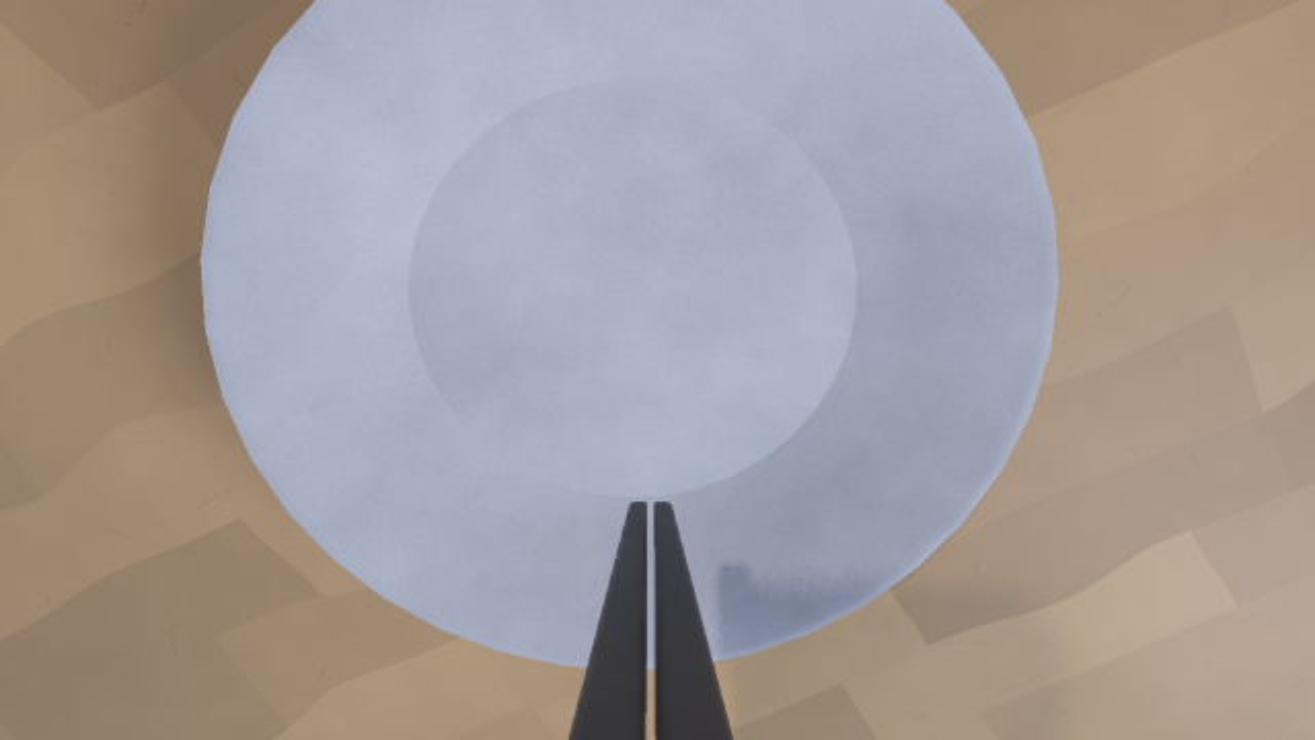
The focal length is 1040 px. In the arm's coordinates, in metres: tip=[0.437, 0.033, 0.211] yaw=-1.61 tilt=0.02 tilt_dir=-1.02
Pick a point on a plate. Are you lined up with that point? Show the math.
Plate: at (629, 301)
Where the gripper would land: (641, 246)
Error right in the image ≈ -0.003 m
Error up in the image ≈ -0.014 m
Image right, in the arm's axes = (cos(yaw), sin(yaw)) = (cos(-1.61), sin(-1.61)) = (-0.039, -0.999)
Image up, in the arm's axes = (-sin(yaw), cos(yaw)) = (0.999, -0.039)
Move = error right × image right + error up × image up = -0.003 × (-0.039, -0.999) + (-0.014) × (0.999, -0.039) = (-0.014, 0.004) m
New position = tip + move = (0.437, 0.033) + (-0.014, 0.004) = (0.423, 0.037) m
Length of the move = √((-0.014)² + 0.004²) = 0.015 m
Lined up (within 0.02 m)? 0.015 < 0.02, so yes
